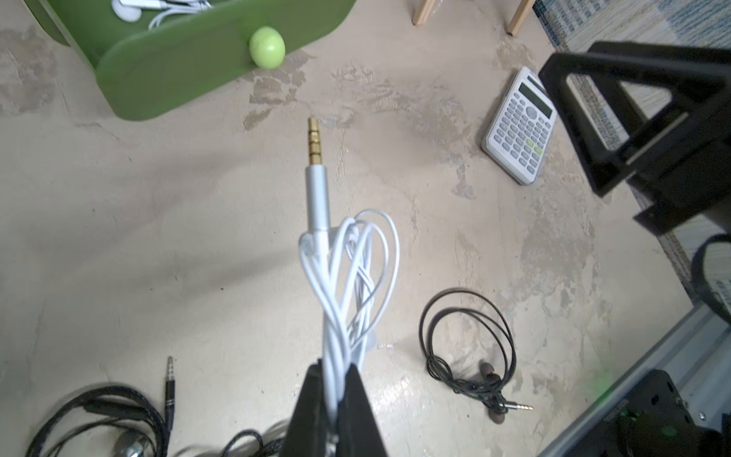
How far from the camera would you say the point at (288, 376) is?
Looks like 0.231 m.
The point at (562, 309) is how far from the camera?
It's 0.371 m away.
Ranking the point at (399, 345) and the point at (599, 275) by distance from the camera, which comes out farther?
The point at (599, 275).
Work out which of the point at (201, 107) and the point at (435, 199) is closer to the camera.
Closer: the point at (201, 107)
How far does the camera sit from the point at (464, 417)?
I'd say 0.286 m.
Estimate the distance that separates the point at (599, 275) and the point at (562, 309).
About 0.089 m.
